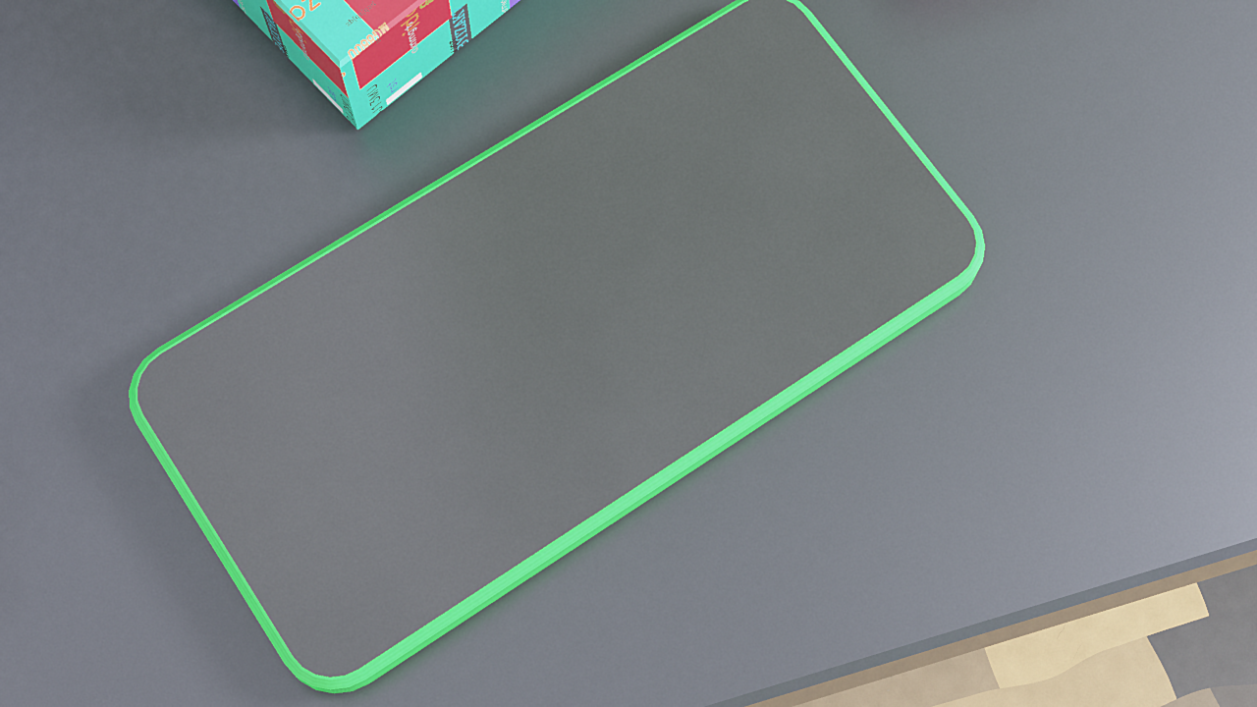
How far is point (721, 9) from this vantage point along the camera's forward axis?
381 millimetres

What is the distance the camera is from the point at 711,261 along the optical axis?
361 millimetres

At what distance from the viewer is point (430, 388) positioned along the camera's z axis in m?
0.352

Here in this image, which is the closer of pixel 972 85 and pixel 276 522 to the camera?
pixel 276 522

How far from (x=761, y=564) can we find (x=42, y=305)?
6.01 inches

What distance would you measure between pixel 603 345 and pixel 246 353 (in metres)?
0.069

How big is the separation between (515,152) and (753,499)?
0.085 meters

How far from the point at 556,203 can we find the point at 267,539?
8.7 centimetres

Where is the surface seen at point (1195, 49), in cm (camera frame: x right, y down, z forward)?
(12.1, -6.5, 38.7)

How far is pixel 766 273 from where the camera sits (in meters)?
0.360

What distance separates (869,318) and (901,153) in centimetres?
3.7

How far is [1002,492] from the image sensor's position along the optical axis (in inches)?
13.99

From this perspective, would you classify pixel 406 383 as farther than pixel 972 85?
No

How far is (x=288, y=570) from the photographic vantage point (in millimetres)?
340

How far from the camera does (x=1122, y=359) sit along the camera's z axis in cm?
36.4

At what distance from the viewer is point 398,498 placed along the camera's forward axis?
345 mm

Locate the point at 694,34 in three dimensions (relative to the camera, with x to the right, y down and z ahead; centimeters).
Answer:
(1.4, -6.6, 37.7)

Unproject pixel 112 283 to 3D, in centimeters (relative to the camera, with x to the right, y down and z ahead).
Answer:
(-10.4, -1.4, 36.7)

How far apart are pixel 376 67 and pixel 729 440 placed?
0.335ft

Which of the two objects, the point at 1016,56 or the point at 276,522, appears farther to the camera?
the point at 1016,56

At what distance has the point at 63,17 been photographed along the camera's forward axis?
1.266 feet
